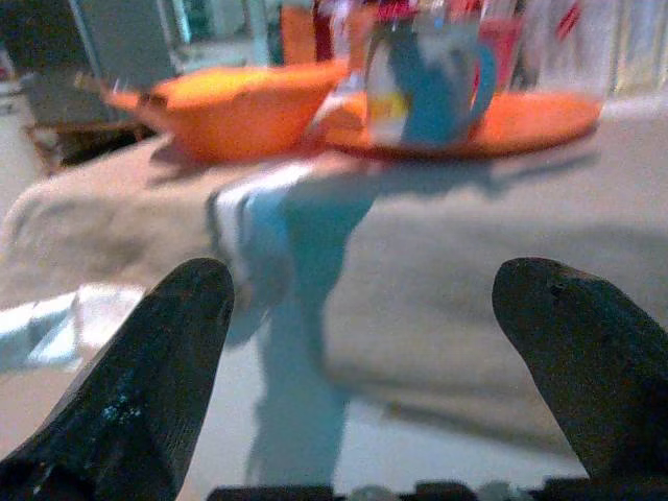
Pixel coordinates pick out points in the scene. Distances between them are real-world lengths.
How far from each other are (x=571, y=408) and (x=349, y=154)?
266mm

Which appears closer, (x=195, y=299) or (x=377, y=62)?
(x=195, y=299)

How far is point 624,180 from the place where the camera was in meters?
0.233

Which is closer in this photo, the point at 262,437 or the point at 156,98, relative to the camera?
the point at 156,98

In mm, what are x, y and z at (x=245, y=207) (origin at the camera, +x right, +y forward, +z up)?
(-56, 264, 25)

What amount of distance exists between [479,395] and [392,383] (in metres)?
0.057

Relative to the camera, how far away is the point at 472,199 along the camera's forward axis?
0.746ft

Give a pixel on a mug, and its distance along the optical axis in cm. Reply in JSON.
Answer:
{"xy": [424, 84], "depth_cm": 27.7}

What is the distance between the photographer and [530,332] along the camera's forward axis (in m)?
0.088

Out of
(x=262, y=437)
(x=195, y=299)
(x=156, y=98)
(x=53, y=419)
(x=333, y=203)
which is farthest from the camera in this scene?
(x=262, y=437)

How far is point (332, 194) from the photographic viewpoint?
9.92 inches

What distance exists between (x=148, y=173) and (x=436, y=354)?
0.834 feet

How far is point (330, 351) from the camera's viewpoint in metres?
0.284

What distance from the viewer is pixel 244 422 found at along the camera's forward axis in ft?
1.369

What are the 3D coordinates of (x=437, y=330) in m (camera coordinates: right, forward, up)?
(0.062, 0.257, -0.051)

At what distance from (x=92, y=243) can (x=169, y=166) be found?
8.5cm

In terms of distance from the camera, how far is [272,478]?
0.454m

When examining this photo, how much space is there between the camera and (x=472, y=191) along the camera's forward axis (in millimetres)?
237
